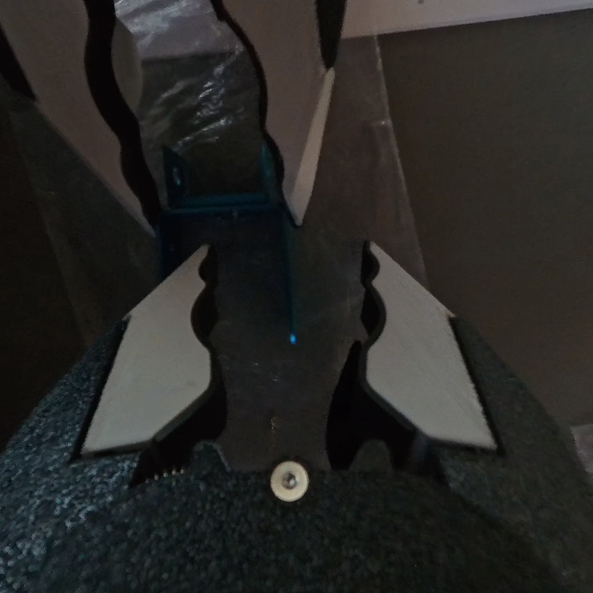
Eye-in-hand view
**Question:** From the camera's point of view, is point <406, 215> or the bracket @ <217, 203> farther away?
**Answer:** point <406, 215>

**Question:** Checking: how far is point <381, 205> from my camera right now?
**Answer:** approximately 15.4 centimeters

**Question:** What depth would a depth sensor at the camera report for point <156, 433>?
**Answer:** approximately 6.4 centimeters

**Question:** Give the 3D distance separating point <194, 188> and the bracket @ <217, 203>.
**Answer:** approximately 2.7 centimeters

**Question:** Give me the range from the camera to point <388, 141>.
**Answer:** approximately 14.8 centimeters

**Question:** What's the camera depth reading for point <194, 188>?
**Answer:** approximately 15.1 centimeters

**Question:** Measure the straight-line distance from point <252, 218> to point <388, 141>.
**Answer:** approximately 7.5 centimeters

